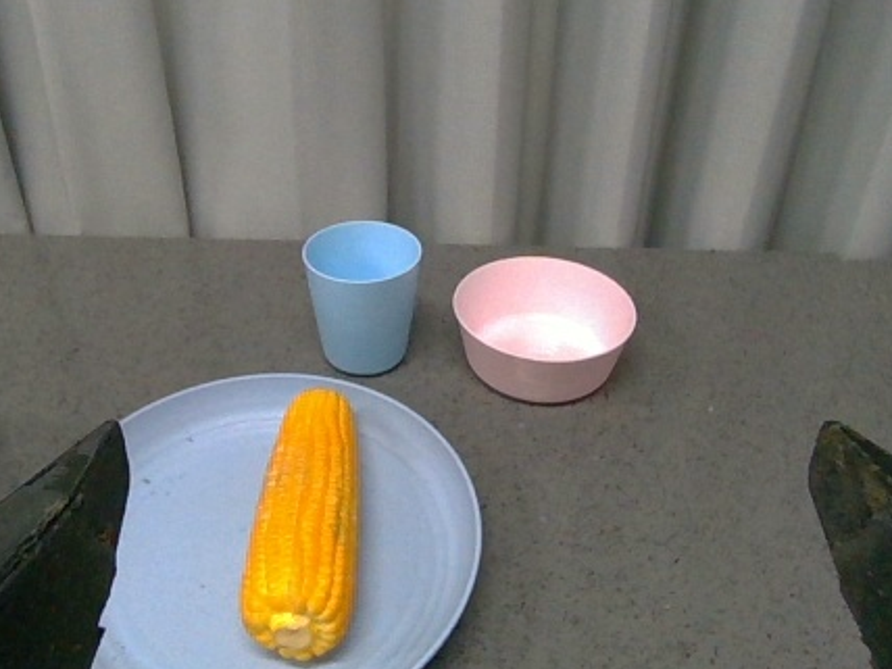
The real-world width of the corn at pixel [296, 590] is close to 4.8 cm.
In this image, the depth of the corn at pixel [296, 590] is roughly 35.6 cm.
